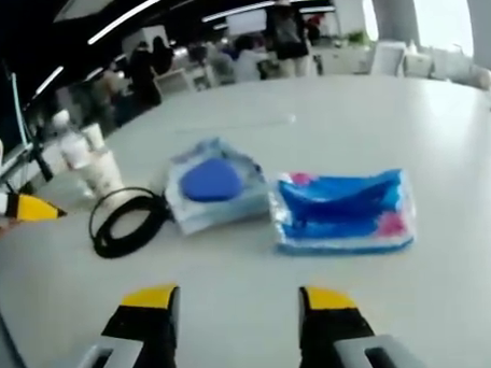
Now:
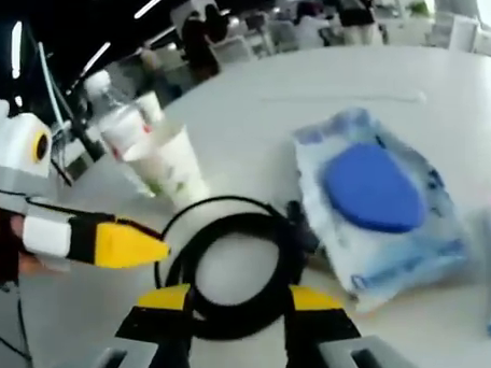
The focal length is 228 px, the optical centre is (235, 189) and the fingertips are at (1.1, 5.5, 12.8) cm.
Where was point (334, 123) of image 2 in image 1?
[196, 148]
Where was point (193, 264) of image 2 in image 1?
[109, 225]
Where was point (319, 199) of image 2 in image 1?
[177, 191]
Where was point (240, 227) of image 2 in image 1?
[138, 206]
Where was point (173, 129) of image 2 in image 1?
[106, 150]
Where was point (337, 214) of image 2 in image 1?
[185, 197]
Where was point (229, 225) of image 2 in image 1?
[132, 205]
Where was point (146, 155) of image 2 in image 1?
[88, 165]
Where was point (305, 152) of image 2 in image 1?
[174, 168]
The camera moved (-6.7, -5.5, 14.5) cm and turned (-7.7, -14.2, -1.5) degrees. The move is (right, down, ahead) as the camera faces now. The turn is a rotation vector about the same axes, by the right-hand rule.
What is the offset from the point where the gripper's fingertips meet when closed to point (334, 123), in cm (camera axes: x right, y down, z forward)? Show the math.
Same point in image 1: (196, 148)
Lens distortion: too large to triangulate
Estimated depth ≈ 23.2 cm
Right of the camera ≈ 11.0 cm
Down from the camera ≈ -7.4 cm
From the fingertips = (right, down, depth) - fingertips = (11.0, -7.4, 23.2) - (1.1, 5.5, 12.8) = (9.9, -12.9, 10.4) cm
Between the fingers? no
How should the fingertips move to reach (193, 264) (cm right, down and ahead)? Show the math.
Same point in image 1: (109, 225)
Lens distortion: large, but it has little effect on this depth
Corrected for the turn = (109, 225) rotated by (7.7, 14.2, 1.5) degrees = (176, 190)
Parallax in y = 190 - 264 = -74 px
Pixels from centre = 190 - 189 = 1 px
Depth = (focal length · move down - pixels from centre · move ahead) / parallax = (228 · (-5.5) - 1 · 14.5) / (-74) = (-1254 - 14.5) / (-74) = -1268.5 / (-74) = 17.1 cm
Right of the camera ≈ -3.3 cm
Down from the camera ≈ 5.9 cm
From the fingertips = (right, down, depth) - fingertips = (-3.3, 5.9, 17.1) - (1.1, 5.5, 12.8) = (-4.4, 0.4, 4.3) cm
Between the fingers? no
